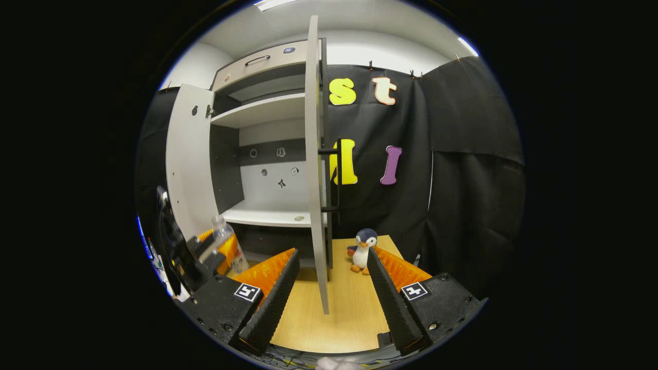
* **the spot at (412, 222)–the spot at (365, 195) distance (cm):** 51.3
* **the spot at (216, 206) to the spot at (362, 111) straight line (cm):** 106.9
* **the spot at (365, 195) camera range (cm):** 109.6
